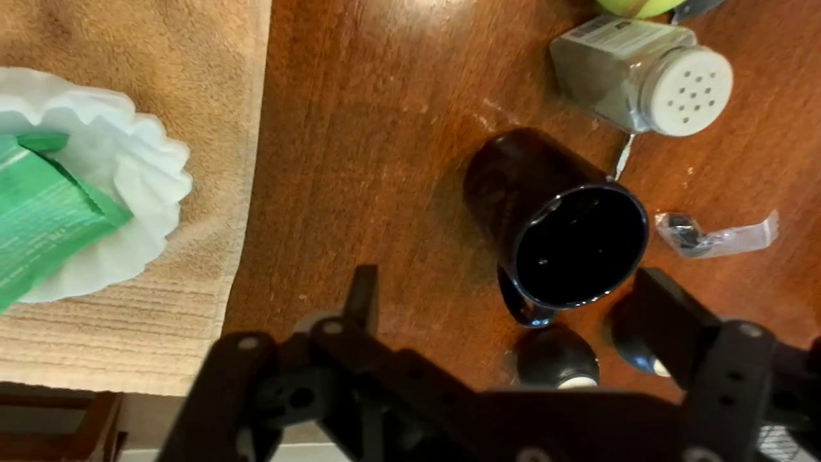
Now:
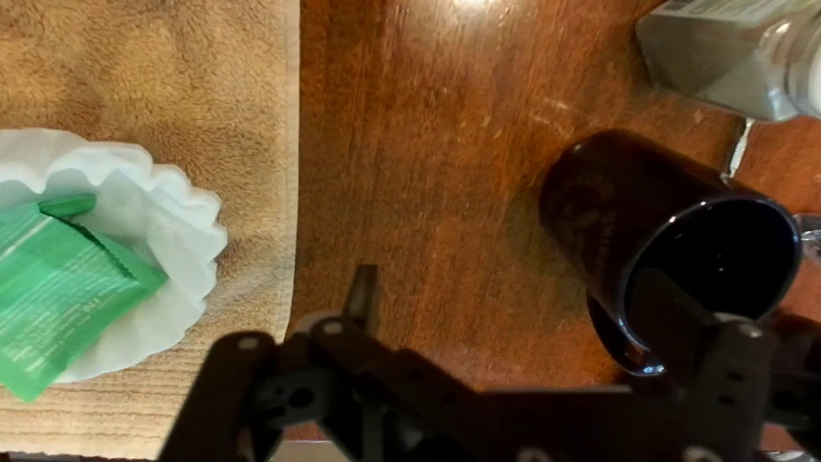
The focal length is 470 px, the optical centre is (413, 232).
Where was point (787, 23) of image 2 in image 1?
[642, 60]
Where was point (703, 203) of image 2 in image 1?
[578, 188]
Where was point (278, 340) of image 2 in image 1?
[226, 285]
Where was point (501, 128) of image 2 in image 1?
[436, 116]
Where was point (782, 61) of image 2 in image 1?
[638, 88]
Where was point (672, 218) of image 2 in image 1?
[557, 196]
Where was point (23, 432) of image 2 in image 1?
out of view
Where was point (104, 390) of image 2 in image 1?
[55, 320]
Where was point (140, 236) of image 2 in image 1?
[108, 176]
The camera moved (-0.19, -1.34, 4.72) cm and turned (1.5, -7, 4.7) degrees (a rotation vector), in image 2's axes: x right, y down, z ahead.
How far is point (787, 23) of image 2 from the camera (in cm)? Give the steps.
In image 1: (642, 60)
Lens distortion: small
With the camera's turn undone = (642, 60) rotated by (-1.5, 7, -4.7) degrees = (699, 41)
Disparity in x = 699 - 787 = -88 px
Pixels from centre = 699 - 413 = 286 px
Depth = (focal length * move right - pixels from centre * move ahead) / disparity = (470 * (-0.19) - 286 * 4.72) / (-88) = (-89.3 - 1349.92) / (-88) = -1439.22 / (-88) = 16.4 cm
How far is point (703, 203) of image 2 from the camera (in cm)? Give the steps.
In image 1: (578, 188)
Lens distortion: small
With the camera's turn undone = (578, 188) rotated by (-1.5, 7, -4.7) degrees = (641, 182)
Disparity in x = 641 - 703 = -62 px
Pixels from centre = 641 - 413 = 228 px
Depth = (focal length * move right - pixels from centre * move ahead) / disparity = (470 * (-0.19) - 228 * 4.72) / (-62) = (-89.3 - 1076.16) / (-62) = -1165.46 / (-62) = 18.8 cm
